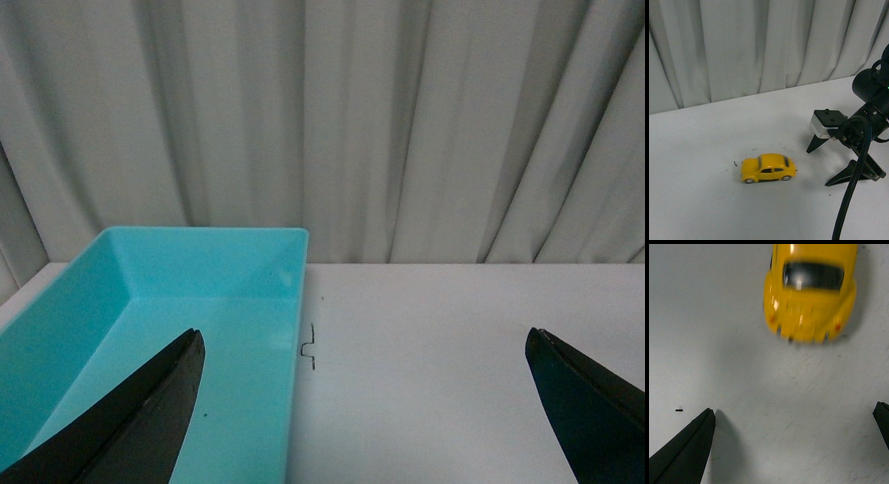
From where the picture was taken, pixel (718, 414) is about 10.3 centimeters away.
Judging by eye, the beetle toy at (811, 291) is 8.7 centimeters from the camera.
Pixel (802, 457) has a depth from the camera of 10.0 centimeters.
The range from the camera to pixel (730, 357) is 10.8 centimeters.
In this image, the depth of pixel (713, 364) is roughly 10.8 centimeters.
